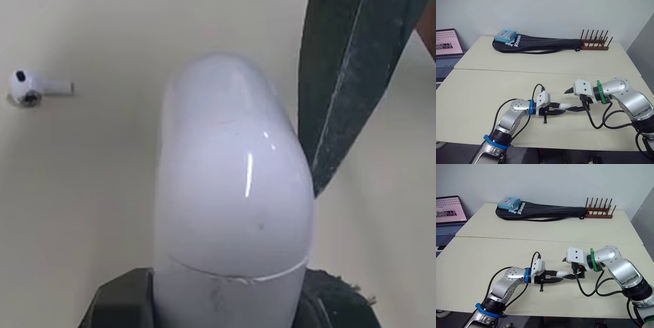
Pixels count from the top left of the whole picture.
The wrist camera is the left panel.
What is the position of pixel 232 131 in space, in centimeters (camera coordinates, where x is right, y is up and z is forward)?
(0.2, 0.4, 7.2)

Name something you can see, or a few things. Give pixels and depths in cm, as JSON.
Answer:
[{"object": "white earbud case", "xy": [232, 219], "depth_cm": 6.8}]

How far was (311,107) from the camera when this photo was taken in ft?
0.29

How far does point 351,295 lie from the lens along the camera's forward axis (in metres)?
0.08

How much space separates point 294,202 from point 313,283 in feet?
0.05

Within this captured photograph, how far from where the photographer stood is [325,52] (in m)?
0.09

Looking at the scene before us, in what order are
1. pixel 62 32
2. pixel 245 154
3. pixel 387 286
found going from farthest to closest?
pixel 62 32
pixel 387 286
pixel 245 154

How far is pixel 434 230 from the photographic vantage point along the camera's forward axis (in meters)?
0.21

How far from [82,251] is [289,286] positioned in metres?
0.12

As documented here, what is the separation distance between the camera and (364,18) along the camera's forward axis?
0.285ft

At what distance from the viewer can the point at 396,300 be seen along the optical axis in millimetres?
182

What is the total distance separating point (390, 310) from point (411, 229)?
45 mm

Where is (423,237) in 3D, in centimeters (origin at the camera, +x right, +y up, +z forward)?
(7.2, -2.6, 21.1)

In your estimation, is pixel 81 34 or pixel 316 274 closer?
pixel 316 274

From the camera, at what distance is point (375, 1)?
87 mm

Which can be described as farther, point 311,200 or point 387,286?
point 387,286

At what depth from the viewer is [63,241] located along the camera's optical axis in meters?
0.18
